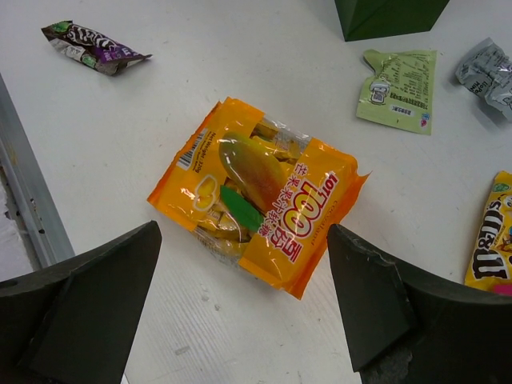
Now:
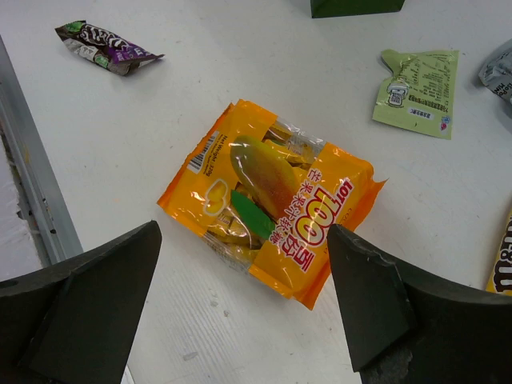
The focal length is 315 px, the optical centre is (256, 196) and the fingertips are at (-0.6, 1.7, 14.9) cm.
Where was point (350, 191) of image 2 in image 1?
[335, 184]
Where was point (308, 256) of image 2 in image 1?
[296, 247]
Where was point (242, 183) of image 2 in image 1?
[231, 178]
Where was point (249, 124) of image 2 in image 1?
[236, 121]
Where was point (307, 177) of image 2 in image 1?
[294, 171]
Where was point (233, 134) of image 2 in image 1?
[221, 131]
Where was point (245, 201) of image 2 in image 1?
[234, 195]
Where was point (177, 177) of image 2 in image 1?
[166, 174]
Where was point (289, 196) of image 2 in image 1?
[276, 190]
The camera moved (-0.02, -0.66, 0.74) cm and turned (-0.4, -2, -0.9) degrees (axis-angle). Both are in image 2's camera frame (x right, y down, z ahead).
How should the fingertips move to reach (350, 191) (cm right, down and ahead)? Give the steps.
Match in image 1: (335, 184)
Lens distortion: small
Corrected for the turn = (335, 184) rotated by (0.4, 2, 0.9) degrees = (347, 183)
Shift in y = 183 - 191 = -8 px, too small to triangulate
Estimated depth ≈ 25.4 cm
Right of the camera = (x - centre x) × depth / focal length = (350 - 256) × 25.4 / 315 = 7.6 cm
Down from the camera = (y - centre y) × depth / focal length = (191 - 196) × 25.4 / 315 = -0.4 cm
Offset = (right, down, depth) - fingertips = (7.6, -0.4, 25.4) - (-0.6, 1.7, 14.9) = (8.2, -2.1, 10.5) cm
Between the fingers? no
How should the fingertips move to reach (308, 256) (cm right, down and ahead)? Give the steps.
Match in image 1: (296, 247)
Lens distortion: small
Corrected for the turn = (296, 247) rotated by (0.4, 2, 0.9) degrees = (306, 246)
Shift in y = 246 - 256 = -10 px
Pixels from centre = 246 - 196 = 50 px
Depth = (focal length × move down - pixels from centre × move ahead) / shift = (315 × (-0.66) - 50 × 0.74) / (-10) = (-207.9 - 37) / (-10) = -244.9 / (-10) = 24.5 cm
Right of the camera = (x - centre x) × depth / focal length = (308 - 256) × 24.5 / 315 = 4.0 cm
Down from the camera = (y - centre y) × depth / focal length = (256 - 196) × 24.5 / 315 = 4.7 cm
Offset = (right, down, depth) - fingertips = (4.0, 4.7, 24.5) - (-0.6, 1.7, 14.9) = (4.6, 3.0, 9.6) cm
Between the fingers? no
